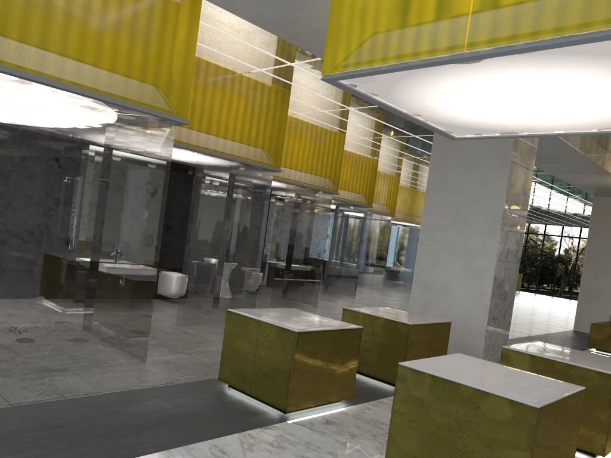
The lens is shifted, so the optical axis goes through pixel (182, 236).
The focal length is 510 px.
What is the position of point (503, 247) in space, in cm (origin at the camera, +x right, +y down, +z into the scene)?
(657, 23, 1039)

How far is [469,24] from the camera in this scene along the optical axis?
4552 mm

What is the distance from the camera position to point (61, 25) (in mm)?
6568

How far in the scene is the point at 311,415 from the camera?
22.1 feet

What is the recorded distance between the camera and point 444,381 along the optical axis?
198 inches

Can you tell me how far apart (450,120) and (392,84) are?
175 centimetres

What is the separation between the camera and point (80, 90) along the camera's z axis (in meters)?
6.79

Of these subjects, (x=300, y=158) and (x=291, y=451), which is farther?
(x=300, y=158)

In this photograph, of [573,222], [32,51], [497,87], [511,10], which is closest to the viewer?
[511,10]

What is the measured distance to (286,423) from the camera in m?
6.36

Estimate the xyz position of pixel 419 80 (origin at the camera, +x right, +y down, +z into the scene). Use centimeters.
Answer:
(252, -166, 540)

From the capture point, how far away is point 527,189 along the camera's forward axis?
1087 centimetres

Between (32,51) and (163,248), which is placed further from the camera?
(163,248)

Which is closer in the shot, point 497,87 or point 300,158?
point 497,87

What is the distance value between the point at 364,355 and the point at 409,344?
2.71 ft

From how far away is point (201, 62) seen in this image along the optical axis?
10.8 m

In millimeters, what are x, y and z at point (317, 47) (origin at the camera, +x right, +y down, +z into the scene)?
(2167, -3018, 8112)

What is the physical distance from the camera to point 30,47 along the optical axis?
20.8 ft

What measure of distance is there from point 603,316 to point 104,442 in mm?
22308

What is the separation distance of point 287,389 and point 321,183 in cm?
1108

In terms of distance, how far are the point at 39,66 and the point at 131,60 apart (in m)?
1.42

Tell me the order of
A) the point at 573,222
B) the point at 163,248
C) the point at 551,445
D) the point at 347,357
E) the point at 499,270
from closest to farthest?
1. the point at 551,445
2. the point at 347,357
3. the point at 499,270
4. the point at 163,248
5. the point at 573,222

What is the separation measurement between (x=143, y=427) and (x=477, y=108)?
5447 millimetres
